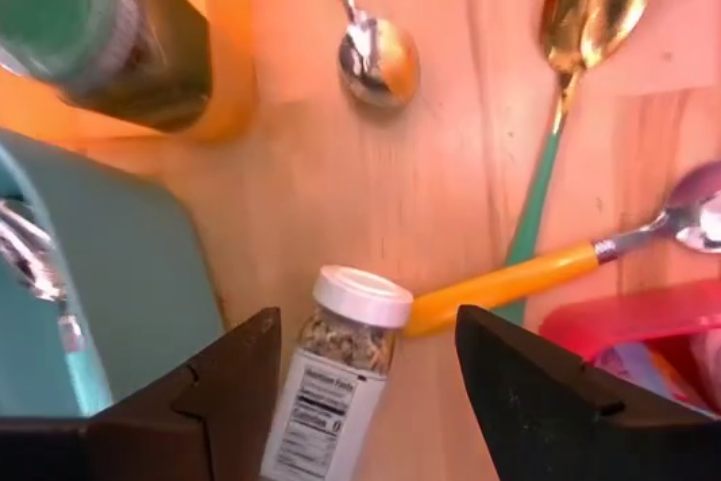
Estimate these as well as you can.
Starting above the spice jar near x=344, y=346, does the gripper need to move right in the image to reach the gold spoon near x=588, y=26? Yes
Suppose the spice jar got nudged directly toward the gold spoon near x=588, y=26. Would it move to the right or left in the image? Right
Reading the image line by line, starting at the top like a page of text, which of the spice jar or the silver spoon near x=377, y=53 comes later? The spice jar
